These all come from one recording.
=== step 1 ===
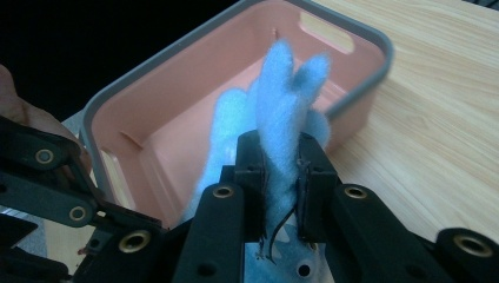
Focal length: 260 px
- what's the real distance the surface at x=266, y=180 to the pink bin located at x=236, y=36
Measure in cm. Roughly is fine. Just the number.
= 29
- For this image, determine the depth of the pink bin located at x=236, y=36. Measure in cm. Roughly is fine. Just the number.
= 33
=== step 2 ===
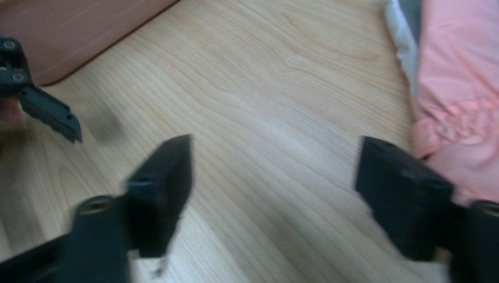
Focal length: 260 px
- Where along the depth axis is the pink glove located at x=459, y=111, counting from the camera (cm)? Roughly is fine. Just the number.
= 12
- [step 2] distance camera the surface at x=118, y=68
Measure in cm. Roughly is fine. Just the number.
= 24
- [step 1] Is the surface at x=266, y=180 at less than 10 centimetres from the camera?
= Yes
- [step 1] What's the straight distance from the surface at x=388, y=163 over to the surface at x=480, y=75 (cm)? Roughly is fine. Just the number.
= 15
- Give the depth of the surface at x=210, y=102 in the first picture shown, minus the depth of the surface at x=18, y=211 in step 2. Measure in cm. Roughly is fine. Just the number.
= 17
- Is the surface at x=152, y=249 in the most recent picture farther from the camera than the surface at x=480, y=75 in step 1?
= No
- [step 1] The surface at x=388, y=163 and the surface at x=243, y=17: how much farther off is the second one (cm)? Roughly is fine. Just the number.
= 7
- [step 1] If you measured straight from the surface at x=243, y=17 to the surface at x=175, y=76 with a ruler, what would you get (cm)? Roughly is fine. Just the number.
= 11
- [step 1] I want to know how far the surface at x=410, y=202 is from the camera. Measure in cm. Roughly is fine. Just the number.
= 22
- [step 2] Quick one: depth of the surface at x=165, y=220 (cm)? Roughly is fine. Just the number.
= 7
